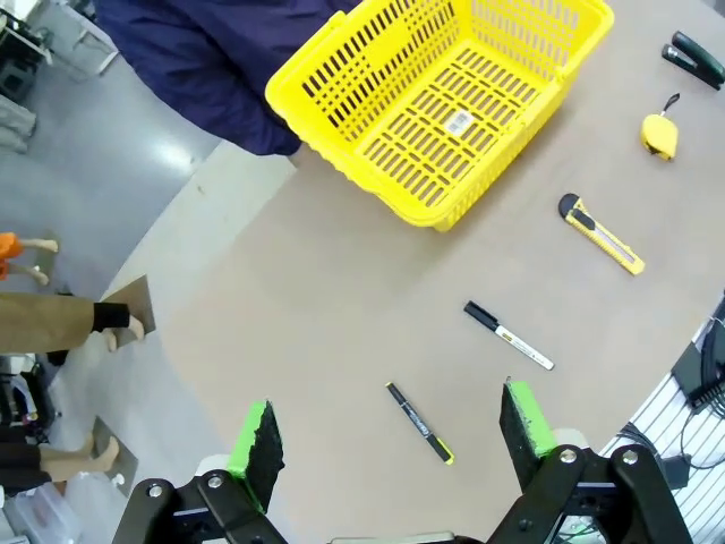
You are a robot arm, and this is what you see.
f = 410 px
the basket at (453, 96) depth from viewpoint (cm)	56.0
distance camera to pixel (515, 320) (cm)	49.4
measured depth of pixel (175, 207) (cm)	184.6
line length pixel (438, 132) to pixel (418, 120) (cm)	3.5
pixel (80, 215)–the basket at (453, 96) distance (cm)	239.1
